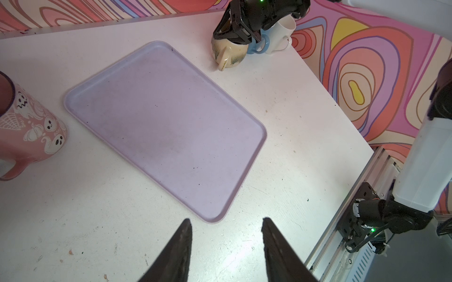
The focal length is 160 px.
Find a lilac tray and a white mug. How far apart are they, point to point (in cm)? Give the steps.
Lilac tray: at (166, 127), depth ≈ 35.1 cm
White mug: at (281, 34), depth ≈ 48.7 cm
Gap in the image plane ≈ 41.1 cm
Depth gap = 48.7 - 35.1 = 13.6 cm
Straight-line distance = sqrt(gap in the image plane^2 + depth gap^2) = sqrt(41.1^2 + 13.6^2) = 43.3 cm
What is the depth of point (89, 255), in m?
0.24
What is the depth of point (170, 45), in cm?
42.6
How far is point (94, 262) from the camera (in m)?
0.24
